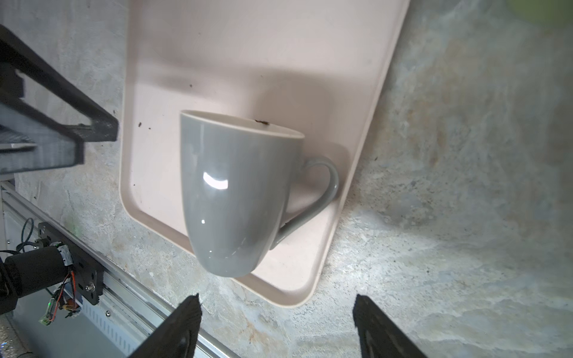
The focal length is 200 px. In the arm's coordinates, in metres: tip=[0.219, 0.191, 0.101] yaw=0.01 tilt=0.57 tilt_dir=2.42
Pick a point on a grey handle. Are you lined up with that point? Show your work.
Grey handle: pixel (295, 223)
Going straight down, the gripper lands at: (317, 246)
Error right in the image ~ -0.017 m
Error up in the image ~ 0.019 m
Image right, in the arm's axes = (cos(yaw), sin(yaw)) = (cos(0.01), sin(0.01)) = (1.000, 0.010)
Image up, in the arm's axes = (-sin(yaw), cos(yaw)) = (-0.010, 1.000)
Move = error right * image right + error up * image up = -0.017 * (1.000, 0.010) + 0.019 * (-0.010, 1.000) = (-0.017, 0.019) m
Goal = tip + move = (0.219, 0.191) + (-0.017, 0.019) = (0.202, 0.210) m
Distance to move = sqrt((-0.017)**2 + 0.019**2) = 0.025 m
Lined up (within 0.02 m)? 0.025 >= 0.02, so no
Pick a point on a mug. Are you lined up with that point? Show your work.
Mug: pixel (241, 157)
Going straight down, the gripper lands at: (317, 246)
Error right in the image ~ -0.022 m
Error up in the image ~ 0.066 m
Image right, in the arm's axes = (cos(yaw), sin(yaw)) = (cos(0.01), sin(0.01)) = (1.000, 0.010)
Image up, in the arm's axes = (-sin(yaw), cos(yaw)) = (-0.010, 1.000)
Move = error right * image right + error up * image up = -0.022 * (1.000, 0.010) + 0.066 * (-0.010, 1.000) = (-0.023, 0.066) m
Goal = tip + move = (0.219, 0.191) + (-0.023, 0.066) = (0.196, 0.257) m
Distance to move = sqrt((-0.023)**2 + 0.066**2) = 0.070 m
Lined up (within 0.02 m)? 0.070 >= 0.02, so no
